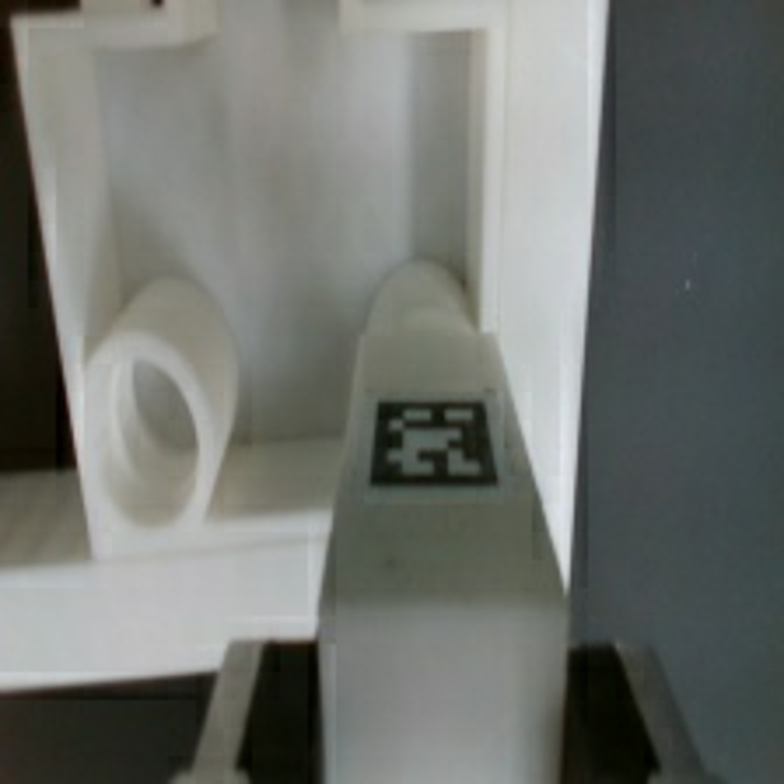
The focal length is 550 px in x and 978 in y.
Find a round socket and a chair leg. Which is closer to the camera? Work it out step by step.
Round socket: at (148, 414), depth ≈ 16.2 cm
Chair leg: at (432, 456), depth ≈ 8.4 cm
Depths: 8.4 < 16.2
Answer: chair leg
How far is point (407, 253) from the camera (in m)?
0.158
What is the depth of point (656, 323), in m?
0.165
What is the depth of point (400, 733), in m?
0.069
